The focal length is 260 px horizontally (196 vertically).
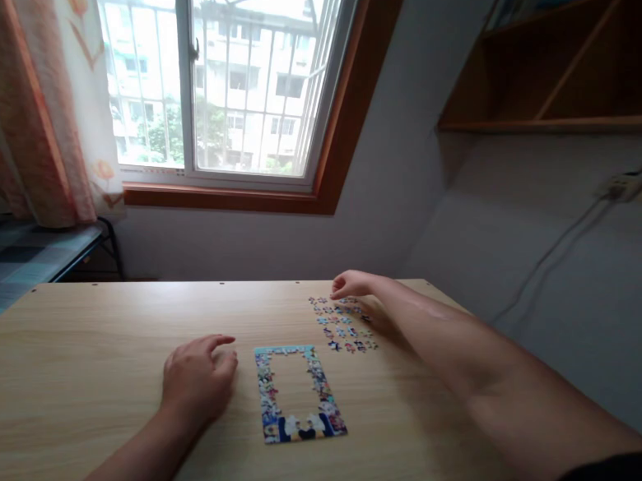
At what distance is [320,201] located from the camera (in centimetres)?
125.4

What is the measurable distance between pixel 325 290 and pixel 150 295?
0.38m

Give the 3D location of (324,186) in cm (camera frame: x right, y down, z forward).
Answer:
(0.6, -32.0, 121.5)

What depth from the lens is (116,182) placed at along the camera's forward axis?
92.0 centimetres

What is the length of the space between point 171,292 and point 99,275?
87.5cm

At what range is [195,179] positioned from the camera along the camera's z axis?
43.97 inches

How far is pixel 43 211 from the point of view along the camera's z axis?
2.422 feet

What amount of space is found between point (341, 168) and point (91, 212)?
3.330 ft

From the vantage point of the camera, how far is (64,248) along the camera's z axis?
73.4cm

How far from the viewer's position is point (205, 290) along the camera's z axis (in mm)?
529

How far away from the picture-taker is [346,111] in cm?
104.3

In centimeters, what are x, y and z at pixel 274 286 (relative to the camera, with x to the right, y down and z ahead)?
(-11.1, 14.3, 60.1)

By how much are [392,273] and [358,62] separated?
1.18m

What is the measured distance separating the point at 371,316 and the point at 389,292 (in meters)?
0.17

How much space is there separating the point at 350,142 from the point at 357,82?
0.845 ft

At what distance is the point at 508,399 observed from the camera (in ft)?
0.75

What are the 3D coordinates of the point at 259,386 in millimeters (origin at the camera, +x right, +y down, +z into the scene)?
(-85, 268, 347)

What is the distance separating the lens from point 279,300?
1.796ft
